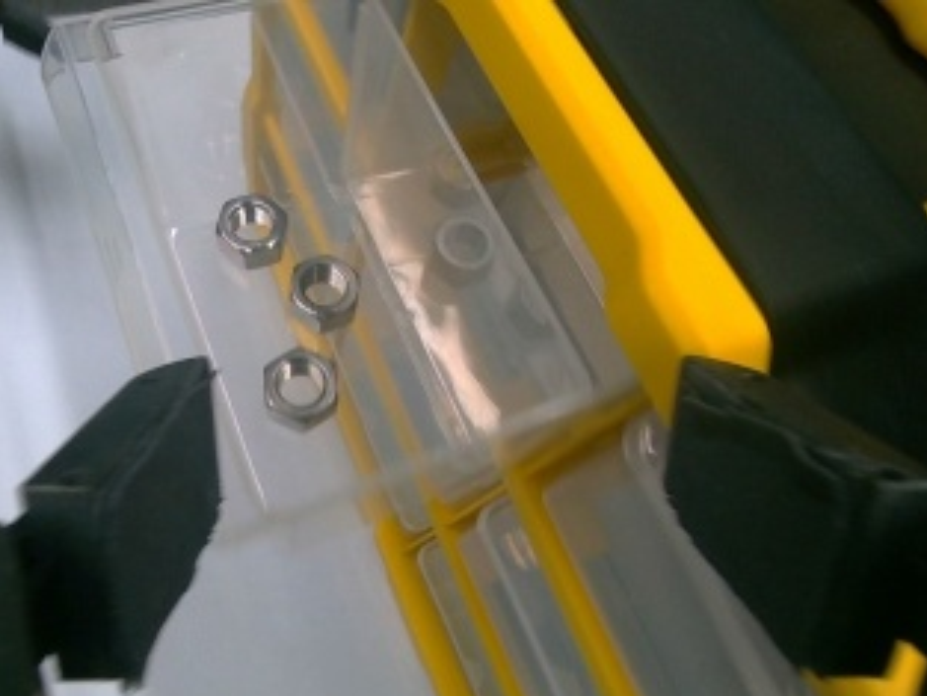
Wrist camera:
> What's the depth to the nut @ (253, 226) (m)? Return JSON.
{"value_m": 0.204}
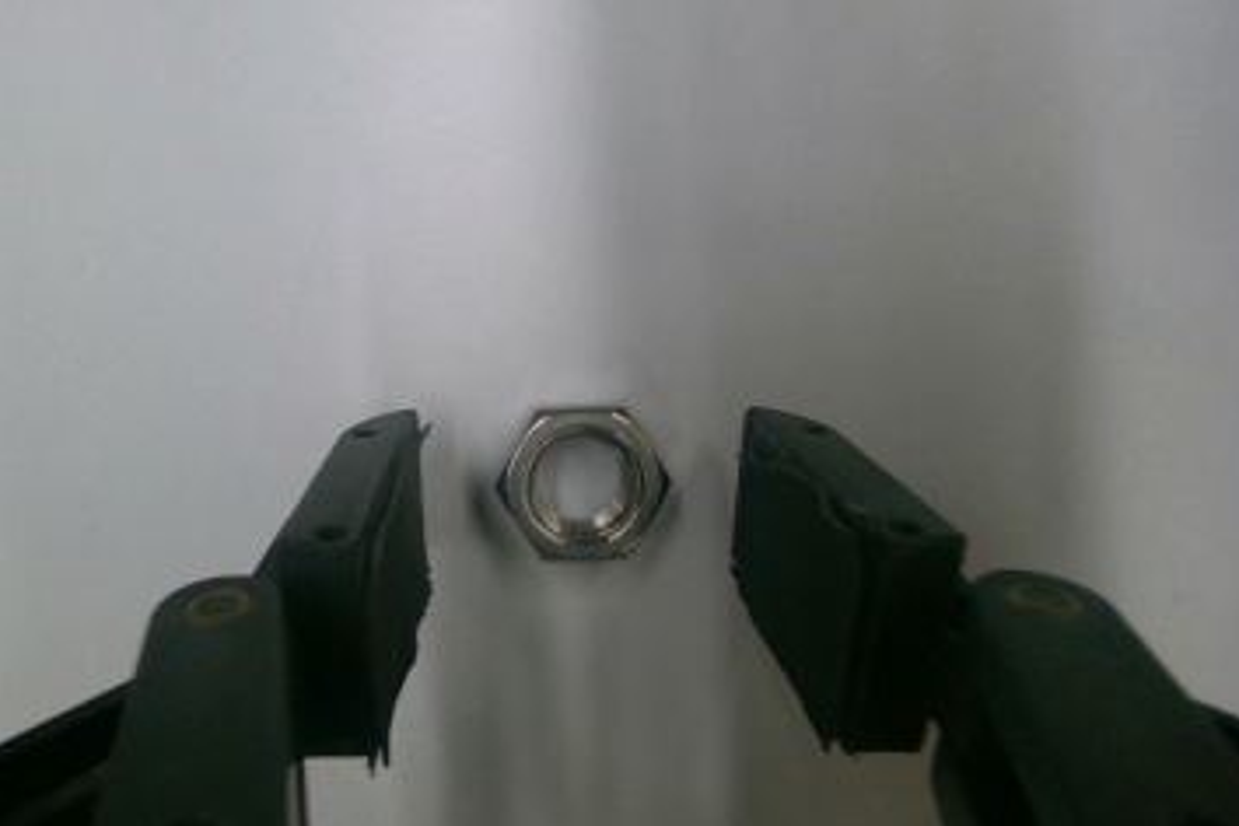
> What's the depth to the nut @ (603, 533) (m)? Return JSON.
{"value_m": 0.108}
